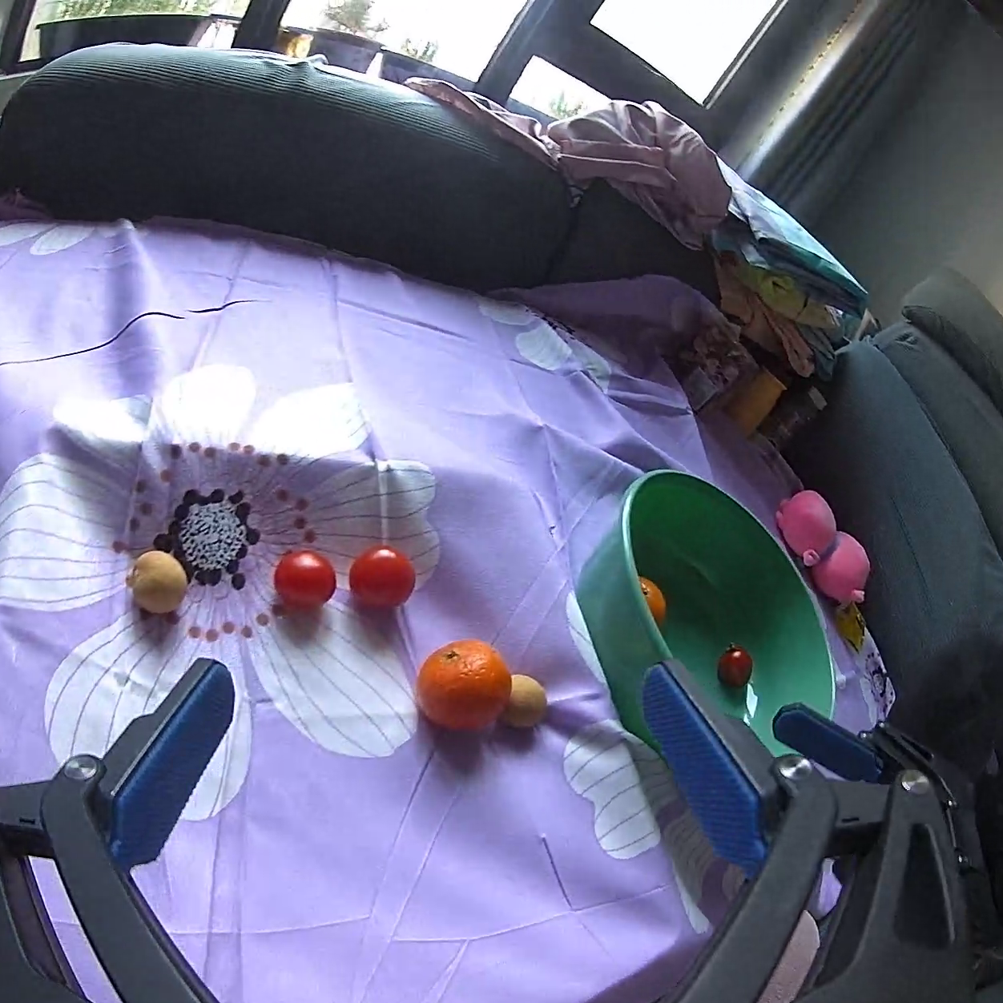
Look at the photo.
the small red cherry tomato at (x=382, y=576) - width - 3.2 centimetres
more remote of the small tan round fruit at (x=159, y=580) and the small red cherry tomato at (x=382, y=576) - The small red cherry tomato
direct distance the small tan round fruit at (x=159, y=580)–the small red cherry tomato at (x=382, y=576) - 10.5 centimetres
